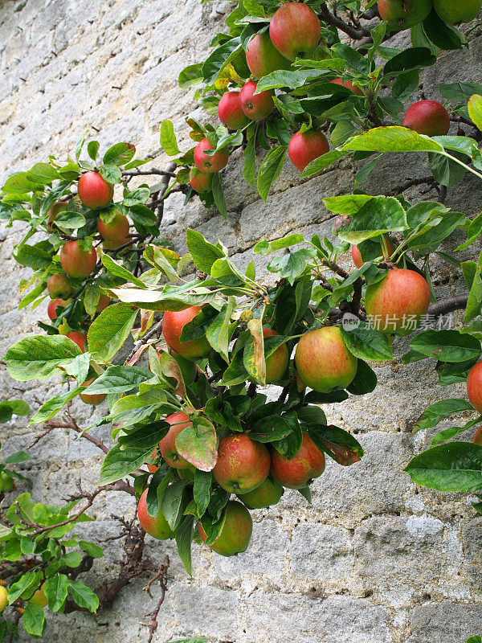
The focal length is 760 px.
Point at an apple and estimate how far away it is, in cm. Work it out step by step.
Location: (398, 301)
Opposite edges: (374, 326), (421, 275)
Apparent size = √((421 − 374)² + (326 − 275)²) = 69 px
True size ≈ 7.2 cm
Depth = focal length × true size ÷ apparent size = 760 × 7.2 ÷ 69 = 79.3 cm
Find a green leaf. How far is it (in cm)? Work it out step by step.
Location: (39, 356)
Opposite edges: (6, 366), (77, 346)
Apparent size = √((77 − 6)² + (366 − 346)²) = 74 px
True size ≈ 8.4 cm
Depth = focal length × true size ÷ apparent size = 760 × 8.4 ÷ 74 = 86.3 cm
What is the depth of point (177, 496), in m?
0.900
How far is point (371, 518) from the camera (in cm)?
107.7
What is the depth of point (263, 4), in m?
1.045
